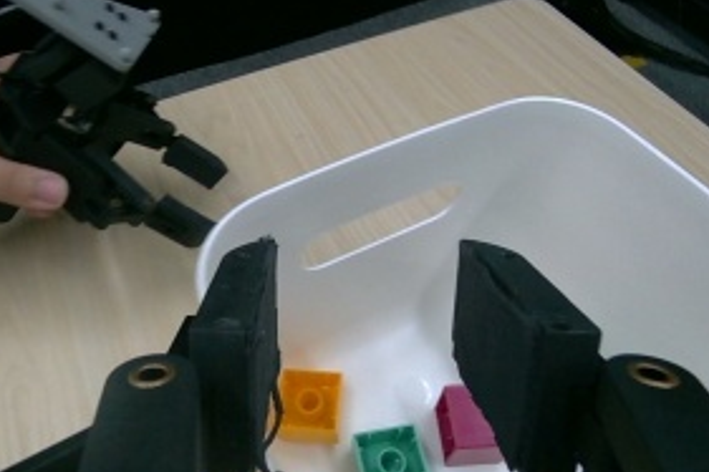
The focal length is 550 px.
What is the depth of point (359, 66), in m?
0.478
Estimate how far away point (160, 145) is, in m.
0.357
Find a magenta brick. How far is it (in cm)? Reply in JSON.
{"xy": [468, 427], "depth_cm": 26.5}
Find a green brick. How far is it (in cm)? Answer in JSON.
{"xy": [389, 463], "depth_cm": 27.0}
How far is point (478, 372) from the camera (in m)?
0.090
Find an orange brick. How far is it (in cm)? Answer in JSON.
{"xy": [311, 402], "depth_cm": 28.4}
